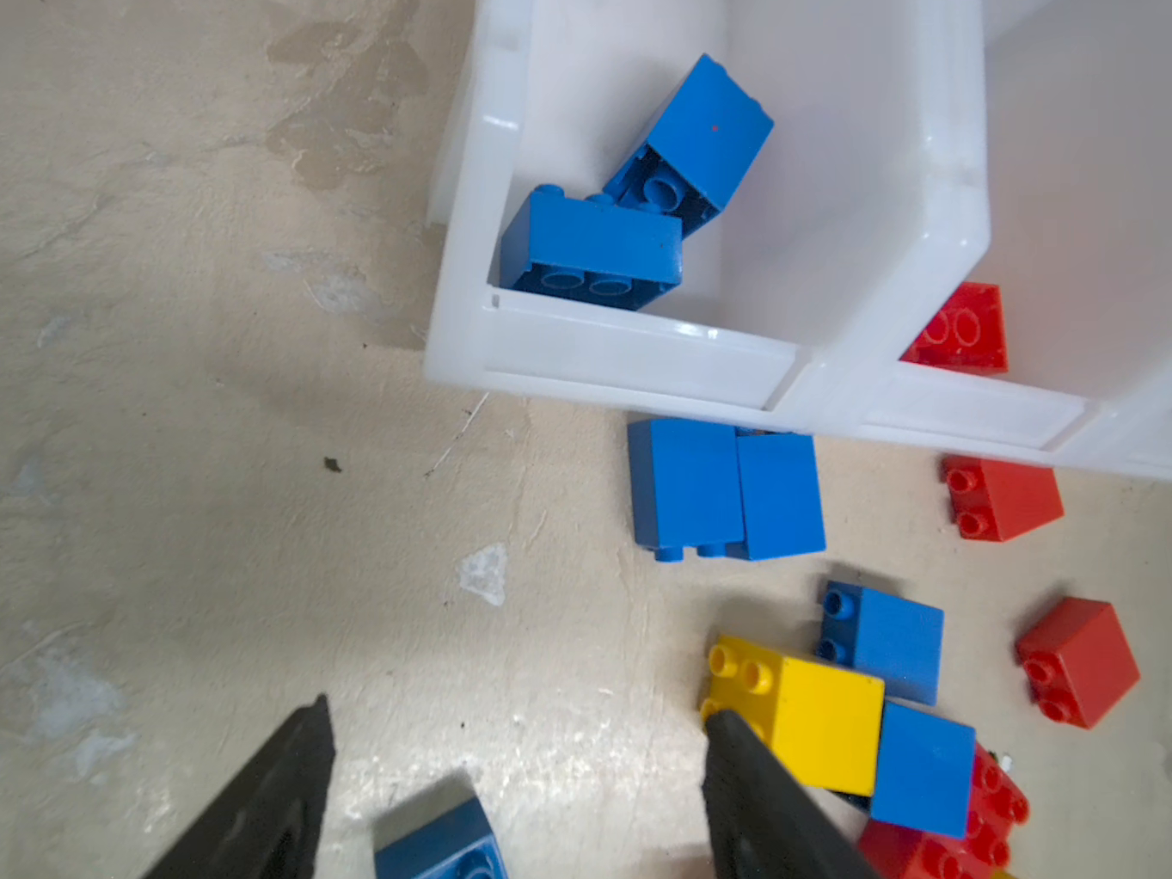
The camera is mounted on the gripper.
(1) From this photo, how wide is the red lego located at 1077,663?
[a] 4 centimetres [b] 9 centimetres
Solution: a
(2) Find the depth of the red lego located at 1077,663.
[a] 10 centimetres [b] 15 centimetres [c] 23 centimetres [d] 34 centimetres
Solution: c
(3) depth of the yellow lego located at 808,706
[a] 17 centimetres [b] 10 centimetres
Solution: a
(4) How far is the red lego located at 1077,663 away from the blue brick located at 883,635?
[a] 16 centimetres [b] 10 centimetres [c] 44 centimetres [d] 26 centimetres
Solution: b
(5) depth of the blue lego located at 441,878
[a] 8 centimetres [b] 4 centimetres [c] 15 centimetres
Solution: c
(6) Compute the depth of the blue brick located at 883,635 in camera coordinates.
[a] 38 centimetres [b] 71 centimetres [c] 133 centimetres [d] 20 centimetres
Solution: d
